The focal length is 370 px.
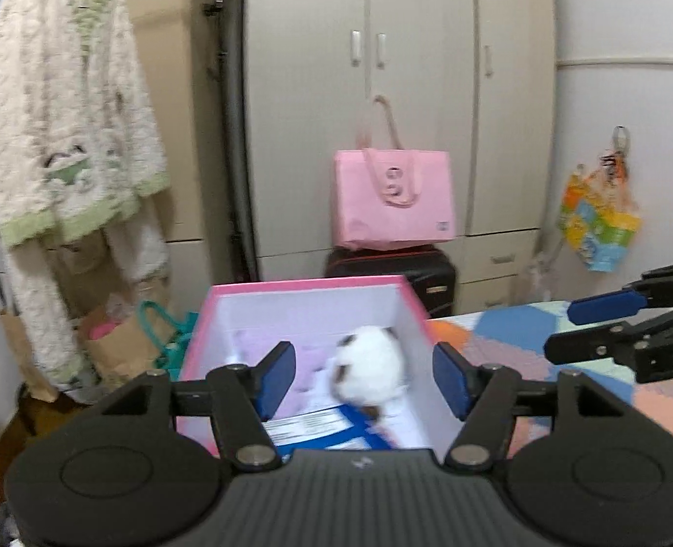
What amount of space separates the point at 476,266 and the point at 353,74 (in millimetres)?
809

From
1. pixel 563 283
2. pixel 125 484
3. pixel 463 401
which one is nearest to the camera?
pixel 125 484

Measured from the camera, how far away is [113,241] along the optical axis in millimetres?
963

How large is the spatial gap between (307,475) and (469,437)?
34 millimetres

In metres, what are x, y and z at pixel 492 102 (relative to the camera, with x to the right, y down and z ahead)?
(0.501, -0.556, 1.016)

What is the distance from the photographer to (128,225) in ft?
3.196

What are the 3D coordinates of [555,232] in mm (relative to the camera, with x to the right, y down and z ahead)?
(829, -154, 1201)

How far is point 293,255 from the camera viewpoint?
111.9 cm

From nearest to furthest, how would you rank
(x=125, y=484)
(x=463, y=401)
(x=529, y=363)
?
1. (x=125, y=484)
2. (x=463, y=401)
3. (x=529, y=363)

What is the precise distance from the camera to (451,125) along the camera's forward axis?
1.028 metres

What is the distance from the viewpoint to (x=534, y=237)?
128.8 centimetres

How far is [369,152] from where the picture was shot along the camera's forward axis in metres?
0.965

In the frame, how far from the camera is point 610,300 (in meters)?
0.195

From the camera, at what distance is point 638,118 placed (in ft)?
2.298

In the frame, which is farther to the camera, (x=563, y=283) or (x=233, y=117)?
(x=563, y=283)

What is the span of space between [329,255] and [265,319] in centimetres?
70.9

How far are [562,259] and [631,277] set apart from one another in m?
0.360

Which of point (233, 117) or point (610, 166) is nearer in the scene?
point (610, 166)

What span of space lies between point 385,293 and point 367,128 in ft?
2.403

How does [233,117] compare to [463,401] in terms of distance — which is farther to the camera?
[233,117]

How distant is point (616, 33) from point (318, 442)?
1.294 meters

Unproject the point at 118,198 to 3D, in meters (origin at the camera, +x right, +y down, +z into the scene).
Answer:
(-0.557, -0.185, 0.793)

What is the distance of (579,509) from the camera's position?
0.129 feet
